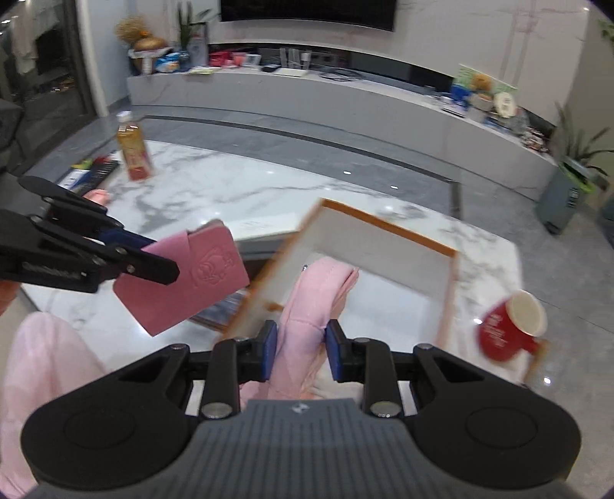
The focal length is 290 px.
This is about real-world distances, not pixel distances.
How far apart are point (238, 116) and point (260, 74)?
1.187 ft

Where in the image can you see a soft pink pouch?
[307,307]

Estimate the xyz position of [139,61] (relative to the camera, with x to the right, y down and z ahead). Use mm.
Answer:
(-1517, -1818, 1827)

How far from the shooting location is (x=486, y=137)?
1.268 meters

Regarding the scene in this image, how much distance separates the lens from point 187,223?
0.516 m

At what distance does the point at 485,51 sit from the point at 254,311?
1.797 metres

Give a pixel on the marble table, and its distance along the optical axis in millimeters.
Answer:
(230, 184), 635 millimeters

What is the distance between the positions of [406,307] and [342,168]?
111.7 centimetres

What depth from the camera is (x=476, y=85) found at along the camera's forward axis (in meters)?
1.200

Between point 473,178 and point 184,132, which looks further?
point 184,132

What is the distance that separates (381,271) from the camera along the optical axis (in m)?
0.464

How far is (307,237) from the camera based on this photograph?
0.431 meters

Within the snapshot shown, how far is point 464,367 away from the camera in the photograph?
0.071 meters

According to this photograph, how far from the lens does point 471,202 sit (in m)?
1.277

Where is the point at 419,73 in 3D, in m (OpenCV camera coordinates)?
(0.714, -1.162, 1.405)

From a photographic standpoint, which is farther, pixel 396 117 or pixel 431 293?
pixel 396 117

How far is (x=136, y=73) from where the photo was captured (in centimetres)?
199.1

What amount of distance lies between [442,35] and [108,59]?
9.502 feet

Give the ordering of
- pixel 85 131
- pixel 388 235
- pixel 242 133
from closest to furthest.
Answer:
pixel 388 235
pixel 242 133
pixel 85 131
